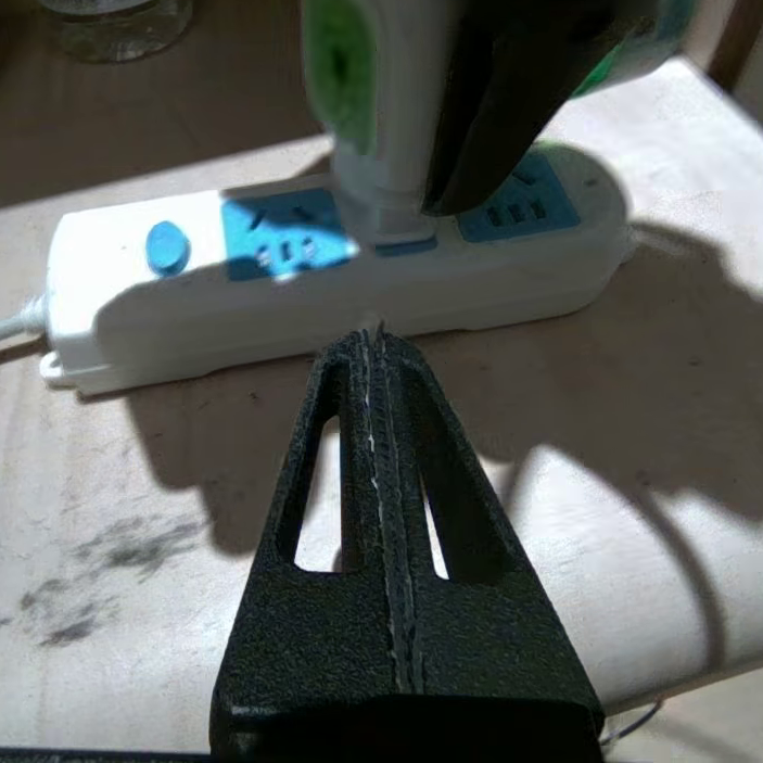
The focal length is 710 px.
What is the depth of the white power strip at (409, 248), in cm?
18.8
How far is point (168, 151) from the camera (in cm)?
27.6
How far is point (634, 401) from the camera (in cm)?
19.2
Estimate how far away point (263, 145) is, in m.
0.271
